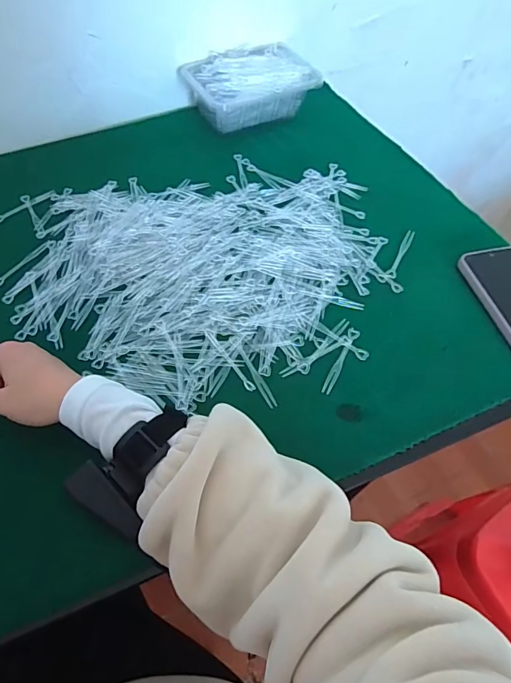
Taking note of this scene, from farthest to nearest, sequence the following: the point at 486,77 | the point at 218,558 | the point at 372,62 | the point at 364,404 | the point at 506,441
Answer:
the point at 506,441, the point at 486,77, the point at 372,62, the point at 364,404, the point at 218,558

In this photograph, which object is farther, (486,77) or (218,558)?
(486,77)

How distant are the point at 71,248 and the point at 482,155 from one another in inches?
40.90

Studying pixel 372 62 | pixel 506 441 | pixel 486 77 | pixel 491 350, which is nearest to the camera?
pixel 491 350

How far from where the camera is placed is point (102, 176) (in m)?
0.58

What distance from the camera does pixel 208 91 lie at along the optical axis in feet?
2.06

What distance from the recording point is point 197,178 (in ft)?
1.97

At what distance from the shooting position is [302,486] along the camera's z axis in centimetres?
29.9

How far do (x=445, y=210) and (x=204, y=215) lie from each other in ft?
1.00

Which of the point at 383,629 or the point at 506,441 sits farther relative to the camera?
the point at 506,441

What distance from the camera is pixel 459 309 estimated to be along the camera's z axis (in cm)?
51.3

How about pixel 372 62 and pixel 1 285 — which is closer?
pixel 1 285

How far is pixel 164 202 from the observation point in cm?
55.5

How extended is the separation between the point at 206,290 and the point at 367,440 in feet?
0.75

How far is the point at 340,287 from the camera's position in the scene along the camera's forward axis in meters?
0.51

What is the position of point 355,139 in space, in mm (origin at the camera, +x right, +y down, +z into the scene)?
(138, -291, 684)

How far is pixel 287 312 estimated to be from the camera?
0.48m

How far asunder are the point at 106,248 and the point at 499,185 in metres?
1.15

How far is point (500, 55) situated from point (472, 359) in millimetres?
784

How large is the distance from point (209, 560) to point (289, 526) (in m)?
0.06

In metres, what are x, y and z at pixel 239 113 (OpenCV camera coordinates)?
(-0.029, -0.314, 0.634)

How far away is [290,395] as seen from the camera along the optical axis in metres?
0.43

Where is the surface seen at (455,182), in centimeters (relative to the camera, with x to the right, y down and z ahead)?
(47.1, -37.7, 116.6)
